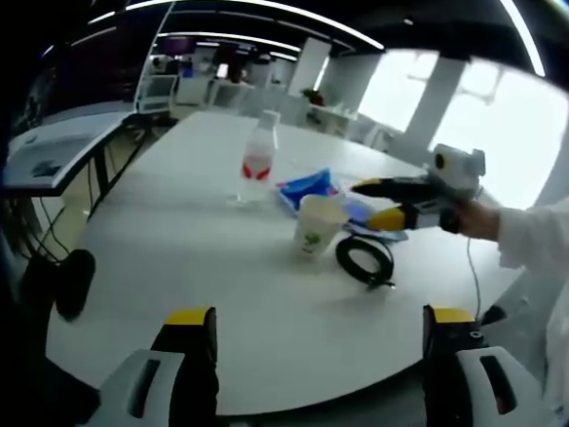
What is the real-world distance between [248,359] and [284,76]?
6.23 m

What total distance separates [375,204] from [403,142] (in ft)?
9.98

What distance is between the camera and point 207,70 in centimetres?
409.9

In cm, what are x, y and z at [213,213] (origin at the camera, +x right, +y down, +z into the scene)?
(-12.5, -0.2, 35.2)

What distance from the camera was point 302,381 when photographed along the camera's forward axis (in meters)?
0.16

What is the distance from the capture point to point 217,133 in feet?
2.36

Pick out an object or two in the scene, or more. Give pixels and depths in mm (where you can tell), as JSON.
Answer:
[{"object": "white paper cup", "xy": [319, 226], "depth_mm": 281}, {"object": "blue packet", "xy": [307, 187], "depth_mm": 428}, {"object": "black cable coil", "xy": [363, 260]}, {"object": "thin white cord", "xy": [474, 273]}, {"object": "red label", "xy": [256, 162], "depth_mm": 328}, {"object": "round white table", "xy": [176, 264], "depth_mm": 248}]

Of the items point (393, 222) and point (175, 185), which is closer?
point (393, 222)

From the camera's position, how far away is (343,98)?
4527 millimetres

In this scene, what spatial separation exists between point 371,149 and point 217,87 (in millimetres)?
1605

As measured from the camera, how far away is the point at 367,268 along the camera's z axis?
328 millimetres

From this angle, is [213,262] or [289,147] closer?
[213,262]

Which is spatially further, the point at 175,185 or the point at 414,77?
the point at 414,77

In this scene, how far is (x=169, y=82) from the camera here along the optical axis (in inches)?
76.51

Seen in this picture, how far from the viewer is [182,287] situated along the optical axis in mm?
224

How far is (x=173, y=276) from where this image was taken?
0.23 meters

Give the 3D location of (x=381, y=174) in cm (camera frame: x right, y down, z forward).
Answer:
(42.7, -18.0, 83.9)

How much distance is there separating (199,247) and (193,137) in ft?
1.61
